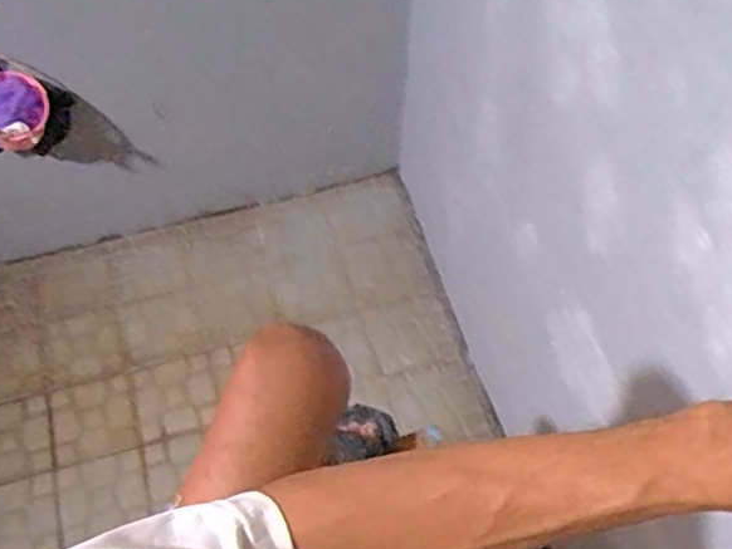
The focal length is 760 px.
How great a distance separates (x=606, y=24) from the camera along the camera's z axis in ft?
3.114

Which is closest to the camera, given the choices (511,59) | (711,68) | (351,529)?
(351,529)

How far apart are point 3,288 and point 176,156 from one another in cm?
58.5

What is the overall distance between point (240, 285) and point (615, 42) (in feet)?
4.333

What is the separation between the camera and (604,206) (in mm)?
1024

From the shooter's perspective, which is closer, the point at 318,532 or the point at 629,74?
the point at 318,532

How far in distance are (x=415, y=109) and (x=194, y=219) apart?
27.64 inches

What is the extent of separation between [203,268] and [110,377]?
376 mm

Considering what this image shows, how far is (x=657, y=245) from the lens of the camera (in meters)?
0.893

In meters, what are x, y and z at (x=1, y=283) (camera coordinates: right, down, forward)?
(-0.980, 0.024, 2.033)

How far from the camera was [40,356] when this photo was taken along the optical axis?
1.955 metres

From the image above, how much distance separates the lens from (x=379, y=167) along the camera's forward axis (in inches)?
81.40

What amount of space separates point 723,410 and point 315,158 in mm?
1744

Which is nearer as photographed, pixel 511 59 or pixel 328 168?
pixel 511 59

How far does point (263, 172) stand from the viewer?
205.2cm

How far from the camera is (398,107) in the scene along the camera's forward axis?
1.908 m

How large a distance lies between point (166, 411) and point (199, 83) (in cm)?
82.4

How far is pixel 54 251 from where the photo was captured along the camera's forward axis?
2.109 meters

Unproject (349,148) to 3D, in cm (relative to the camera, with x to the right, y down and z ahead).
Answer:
(-4.5, -33.3, 201.1)

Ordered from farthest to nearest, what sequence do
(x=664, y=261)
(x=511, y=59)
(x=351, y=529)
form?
(x=511, y=59), (x=664, y=261), (x=351, y=529)

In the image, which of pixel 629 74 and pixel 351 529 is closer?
pixel 351 529

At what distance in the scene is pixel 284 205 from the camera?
212.5 cm

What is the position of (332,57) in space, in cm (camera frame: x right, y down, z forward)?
(-7.8, -51.0, 178.1)
